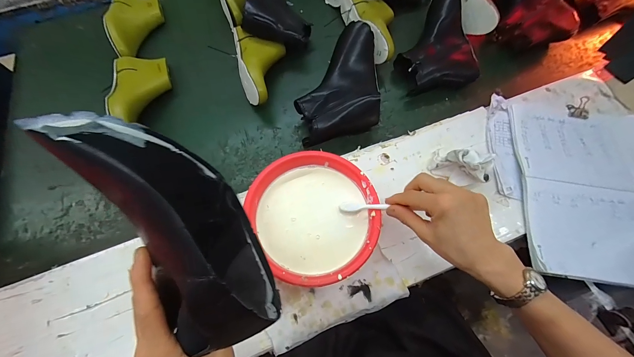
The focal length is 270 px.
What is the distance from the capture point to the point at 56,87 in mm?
666

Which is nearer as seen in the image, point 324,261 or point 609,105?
point 324,261

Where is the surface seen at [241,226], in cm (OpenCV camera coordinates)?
(-7.4, 4.7, 26.3)

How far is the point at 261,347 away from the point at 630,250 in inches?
23.89

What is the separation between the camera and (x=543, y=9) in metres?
0.625

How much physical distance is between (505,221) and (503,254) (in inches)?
7.43

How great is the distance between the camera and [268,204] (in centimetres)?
40.8

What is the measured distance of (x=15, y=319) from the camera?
389 millimetres

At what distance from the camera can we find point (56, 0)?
2.396ft

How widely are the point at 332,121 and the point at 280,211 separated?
207mm

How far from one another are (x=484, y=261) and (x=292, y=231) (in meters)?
0.240

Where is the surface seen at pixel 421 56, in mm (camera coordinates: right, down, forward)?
(228, -265, 579)

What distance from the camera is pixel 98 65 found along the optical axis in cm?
71.0

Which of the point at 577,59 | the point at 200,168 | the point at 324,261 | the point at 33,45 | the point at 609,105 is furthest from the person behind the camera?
the point at 33,45

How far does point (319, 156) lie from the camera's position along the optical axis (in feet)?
1.367

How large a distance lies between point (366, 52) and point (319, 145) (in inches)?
8.72

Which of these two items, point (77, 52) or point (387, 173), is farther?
point (77, 52)

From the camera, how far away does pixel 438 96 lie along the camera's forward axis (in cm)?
59.0

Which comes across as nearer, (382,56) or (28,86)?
(382,56)

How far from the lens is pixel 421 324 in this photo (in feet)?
1.435

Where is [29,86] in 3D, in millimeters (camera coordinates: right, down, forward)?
(-710, -227, 656)

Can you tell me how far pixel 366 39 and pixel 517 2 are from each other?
0.444m

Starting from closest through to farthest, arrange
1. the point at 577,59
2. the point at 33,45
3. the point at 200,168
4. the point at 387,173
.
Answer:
the point at 200,168
the point at 387,173
the point at 577,59
the point at 33,45
